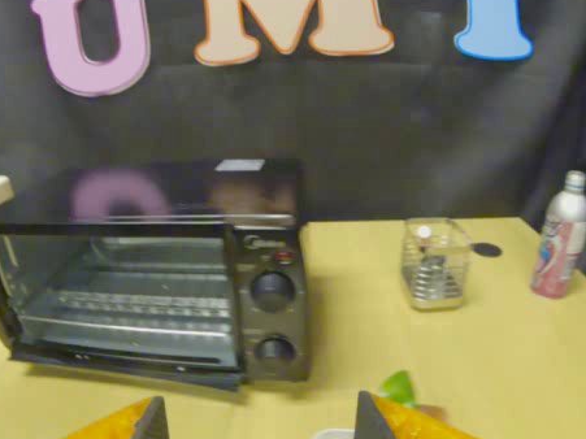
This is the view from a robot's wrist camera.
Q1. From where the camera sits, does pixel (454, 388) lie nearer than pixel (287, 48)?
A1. Yes.

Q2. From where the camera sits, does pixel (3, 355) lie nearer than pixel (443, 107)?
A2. Yes.

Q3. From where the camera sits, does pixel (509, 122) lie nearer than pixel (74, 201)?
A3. No.

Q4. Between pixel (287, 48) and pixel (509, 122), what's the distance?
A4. 45 cm.

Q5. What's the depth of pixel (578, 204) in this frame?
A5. 47 cm.

